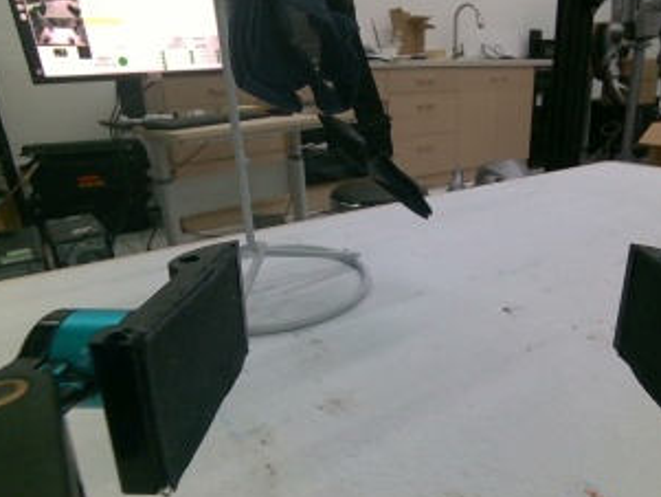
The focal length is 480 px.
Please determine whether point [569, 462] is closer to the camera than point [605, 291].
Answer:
yep
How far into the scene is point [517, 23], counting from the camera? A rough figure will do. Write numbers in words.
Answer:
one hundred thirty-four inches
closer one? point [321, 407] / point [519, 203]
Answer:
point [321, 407]
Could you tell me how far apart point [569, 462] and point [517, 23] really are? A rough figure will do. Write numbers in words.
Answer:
one hundred fifty-four inches
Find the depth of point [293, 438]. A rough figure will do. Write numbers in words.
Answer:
eight inches
